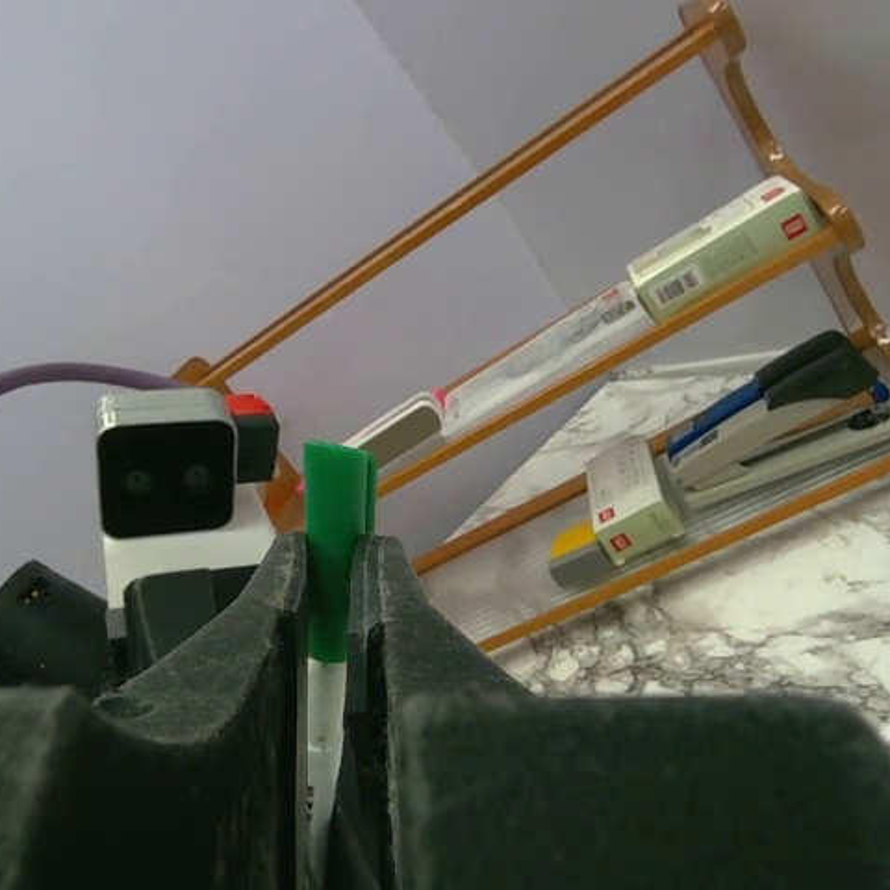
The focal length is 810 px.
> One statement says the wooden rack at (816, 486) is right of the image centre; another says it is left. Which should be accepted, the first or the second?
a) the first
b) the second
a
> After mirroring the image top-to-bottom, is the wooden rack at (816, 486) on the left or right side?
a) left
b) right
b
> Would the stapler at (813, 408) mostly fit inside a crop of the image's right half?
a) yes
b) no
a
